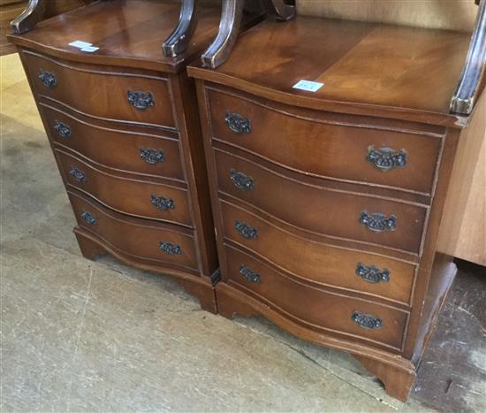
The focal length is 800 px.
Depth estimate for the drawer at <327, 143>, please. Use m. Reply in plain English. From the viewpoint of this photo, the drawer at <327, 143> is 1.330 metres away.
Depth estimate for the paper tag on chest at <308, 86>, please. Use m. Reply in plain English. From the viewpoint of this photo, the paper tag on chest at <308, 86> is 1.324 metres away.
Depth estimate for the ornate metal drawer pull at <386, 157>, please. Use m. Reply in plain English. From the viewpoint of this photo, the ornate metal drawer pull at <386, 157> is 1.290 metres away.
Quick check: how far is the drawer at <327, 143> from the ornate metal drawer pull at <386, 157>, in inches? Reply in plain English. The Euclidean distance from the drawer at <327, 143> to the ornate metal drawer pull at <386, 157> measures 4.1 inches.
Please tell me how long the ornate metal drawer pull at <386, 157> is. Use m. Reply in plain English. The real-world length of the ornate metal drawer pull at <386, 157> comes to approximately 0.063 metres.
